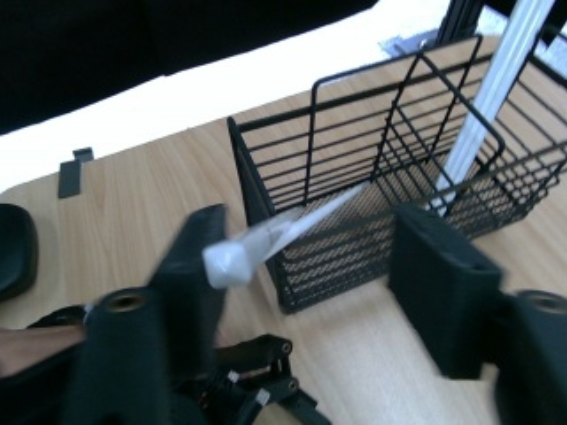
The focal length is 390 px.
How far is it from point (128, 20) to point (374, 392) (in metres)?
1.054

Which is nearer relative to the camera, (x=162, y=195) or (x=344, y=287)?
(x=344, y=287)

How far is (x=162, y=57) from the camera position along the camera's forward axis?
109.6cm

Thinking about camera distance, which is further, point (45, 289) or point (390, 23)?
point (390, 23)

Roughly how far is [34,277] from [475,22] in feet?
4.916

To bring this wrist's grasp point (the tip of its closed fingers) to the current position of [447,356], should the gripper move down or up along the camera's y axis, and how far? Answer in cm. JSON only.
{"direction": "down", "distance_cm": 2.3}

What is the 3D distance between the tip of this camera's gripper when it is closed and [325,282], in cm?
17.1

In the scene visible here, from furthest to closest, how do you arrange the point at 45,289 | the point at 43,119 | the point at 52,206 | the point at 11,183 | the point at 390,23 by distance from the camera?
the point at 390,23 > the point at 11,183 > the point at 43,119 > the point at 52,206 > the point at 45,289

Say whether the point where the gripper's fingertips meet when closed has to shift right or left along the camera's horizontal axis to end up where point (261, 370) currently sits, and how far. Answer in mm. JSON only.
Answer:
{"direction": "left", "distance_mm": 20}

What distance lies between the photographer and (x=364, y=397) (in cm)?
25.6

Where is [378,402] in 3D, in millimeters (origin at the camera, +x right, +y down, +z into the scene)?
(62, 125, 254)

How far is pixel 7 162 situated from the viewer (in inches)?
48.97

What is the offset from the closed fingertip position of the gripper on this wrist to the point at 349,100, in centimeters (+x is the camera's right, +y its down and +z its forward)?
(3.3, -7.3, 11.7)

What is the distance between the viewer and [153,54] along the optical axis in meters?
1.080

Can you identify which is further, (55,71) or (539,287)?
(55,71)

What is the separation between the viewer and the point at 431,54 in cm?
45.6

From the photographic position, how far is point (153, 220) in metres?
0.340

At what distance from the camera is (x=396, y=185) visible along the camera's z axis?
1.132ft

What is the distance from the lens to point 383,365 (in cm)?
26.6

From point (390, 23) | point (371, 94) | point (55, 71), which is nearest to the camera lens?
point (371, 94)

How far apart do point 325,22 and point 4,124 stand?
40.14 inches

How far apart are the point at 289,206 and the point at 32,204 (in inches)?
9.50

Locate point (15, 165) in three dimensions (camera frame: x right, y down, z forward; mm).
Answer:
(-879, -154, 1233)

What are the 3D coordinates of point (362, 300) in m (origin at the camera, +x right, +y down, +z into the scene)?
(0.059, 0.066, 0.293)

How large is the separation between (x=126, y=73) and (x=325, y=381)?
1084 mm

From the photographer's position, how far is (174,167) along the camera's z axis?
14.71 inches

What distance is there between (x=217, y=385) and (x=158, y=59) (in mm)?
1100
